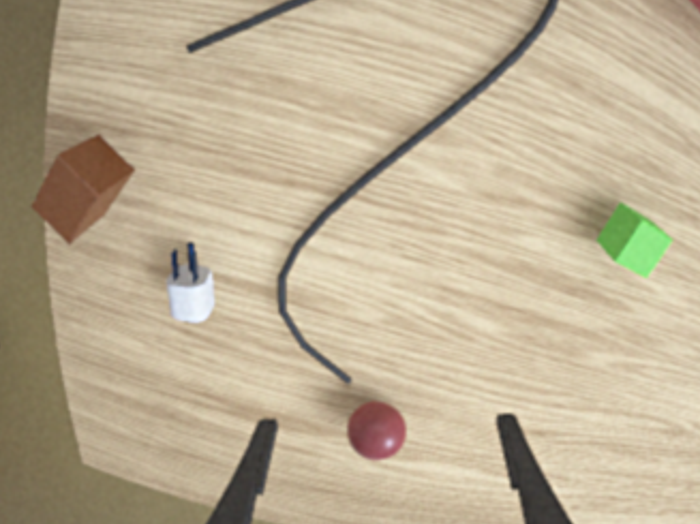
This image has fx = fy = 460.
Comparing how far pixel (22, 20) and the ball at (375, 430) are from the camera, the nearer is the ball at (375, 430).
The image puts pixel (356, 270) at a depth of two hundred seventy-five millimetres.
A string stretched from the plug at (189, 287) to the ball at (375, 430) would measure one hundred forty-nine millimetres.
